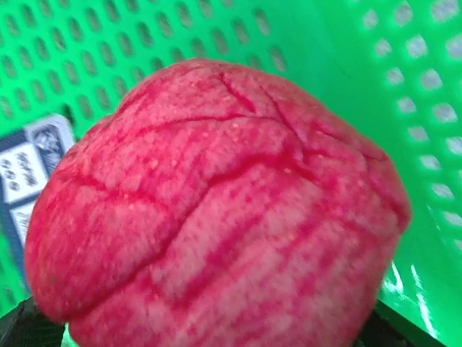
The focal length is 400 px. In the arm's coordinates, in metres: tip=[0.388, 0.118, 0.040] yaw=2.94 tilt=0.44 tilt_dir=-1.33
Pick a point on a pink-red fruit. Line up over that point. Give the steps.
Pink-red fruit: at (209, 233)
Spot straight below the gripper: (200, 307)
Error right in the image ≈ 0.008 m
Error up in the image ≈ 0.025 m
Image right, in the arm's axes = (cos(yaw), sin(yaw)) = (cos(2.94), sin(2.94)) = (-0.980, 0.200)
Image up, in the arm's axes = (-sin(yaw), cos(yaw)) = (-0.200, -0.980)
Move = error right × image right + error up × image up = 0.008 × (-0.980, 0.200) + 0.025 × (-0.200, -0.980) = (-0.013, -0.023) m
Goal = tip + move = (0.388, 0.118) + (-0.013, -0.023) = (0.375, 0.095) m
Distance to move = √((-0.013)² + (-0.023)²) = 0.026 m
Lined up already (within 0.02 m)? 0.026 ≥ 0.02, so no
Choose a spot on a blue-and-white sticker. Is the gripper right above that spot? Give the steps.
Blue-and-white sticker: at (25, 167)
Spot straight below the gripper: (200, 307)
Error right in the image ≈ -0.063 m
Error up in the image ≈ 0.031 m
Image right, in the arm's axes = (cos(yaw), sin(yaw)) = (cos(2.94), sin(2.94)) = (-0.980, 0.200)
Image up, in the arm's axes = (-sin(yaw), cos(yaw)) = (-0.200, -0.980)
Move = error right × image right + error up × image up = -0.063 × (-0.980, 0.200) + 0.031 × (-0.200, -0.980) = (0.056, -0.043) m
Goal = tip + move = (0.388, 0.118) + (0.056, -0.043) = (0.444, 0.075) m
Distance to move = √(0.056² + (-0.043)²) = 0.071 m
Lined up (within 0.02 m)? 0.071 ≥ 0.02, so no
